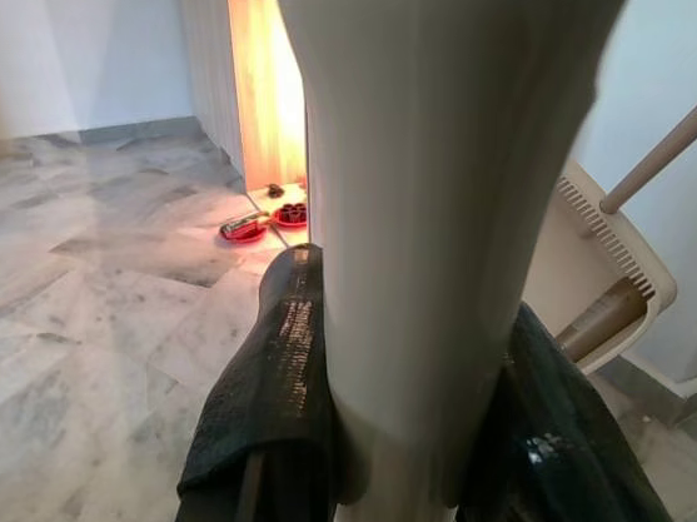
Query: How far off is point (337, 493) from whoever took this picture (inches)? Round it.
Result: 3in
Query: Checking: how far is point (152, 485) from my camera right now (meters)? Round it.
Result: 0.93m
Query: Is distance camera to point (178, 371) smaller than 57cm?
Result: Nope
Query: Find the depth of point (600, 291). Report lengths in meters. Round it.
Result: 0.54m
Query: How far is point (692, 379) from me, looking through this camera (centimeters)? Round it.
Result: 103cm
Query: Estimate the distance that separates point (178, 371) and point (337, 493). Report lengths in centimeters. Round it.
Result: 119cm
